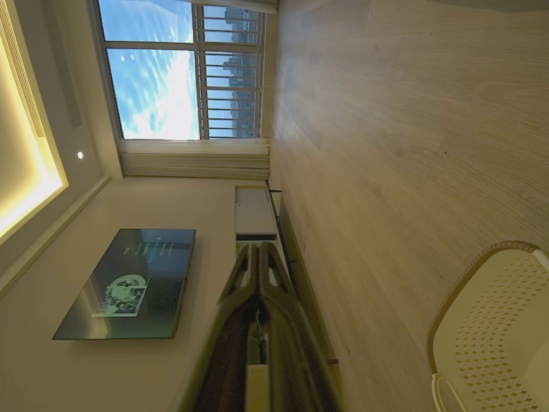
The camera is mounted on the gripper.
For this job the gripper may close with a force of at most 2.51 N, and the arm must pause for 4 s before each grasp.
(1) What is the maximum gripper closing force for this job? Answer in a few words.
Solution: 2.51 N
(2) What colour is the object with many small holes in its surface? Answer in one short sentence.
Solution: It is a creamy white.
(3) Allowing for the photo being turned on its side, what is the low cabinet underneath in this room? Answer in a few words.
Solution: the television
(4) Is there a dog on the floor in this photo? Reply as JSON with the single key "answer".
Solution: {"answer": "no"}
(5) What's the distance from my viewpoint to the wall television located at (131, 286)?
Solution: approximately 2.05 m
(6) Compute the depth of the basket located at (497, 320) in camera coordinates.
Solution: approximately 0.50 m
